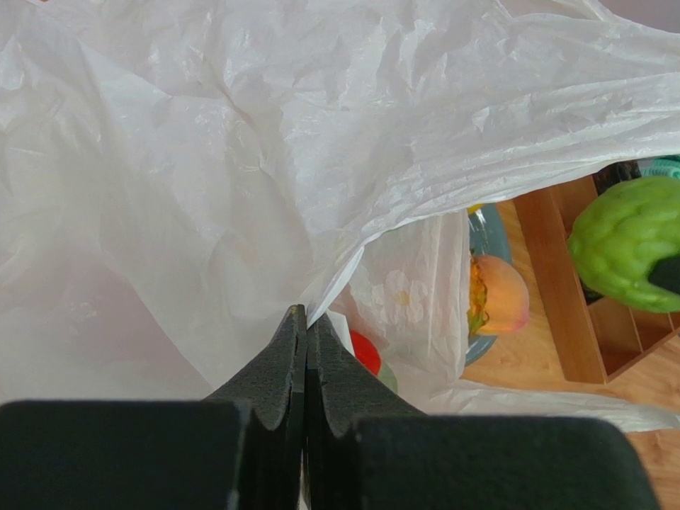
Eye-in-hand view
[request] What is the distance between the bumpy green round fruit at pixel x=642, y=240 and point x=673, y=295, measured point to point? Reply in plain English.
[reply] About 3.1 centimeters.
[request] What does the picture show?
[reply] A gripper's dark jaws hold the edge of a large translucent white plastic bag above a wooden surface, with a peach-coloured fruit on a blue-grey dish, a bumpy green fruit and a divided wooden box to the right.
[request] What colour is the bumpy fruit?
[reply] Bright green
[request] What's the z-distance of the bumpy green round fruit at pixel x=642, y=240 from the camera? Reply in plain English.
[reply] It's about 24.1 centimeters away.
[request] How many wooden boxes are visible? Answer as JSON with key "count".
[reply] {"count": 1}
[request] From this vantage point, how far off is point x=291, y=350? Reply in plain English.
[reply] Somewhere near 10.5 centimeters.
